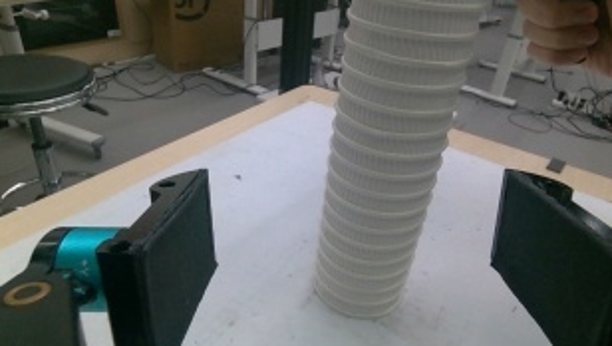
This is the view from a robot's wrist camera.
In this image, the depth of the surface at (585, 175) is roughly 61.6 cm.
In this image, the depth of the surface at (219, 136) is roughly 61.5 cm.
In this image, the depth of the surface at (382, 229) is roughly 29.6 cm.
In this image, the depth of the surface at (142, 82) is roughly 247.6 cm.
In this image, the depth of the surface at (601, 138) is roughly 238.6 cm.
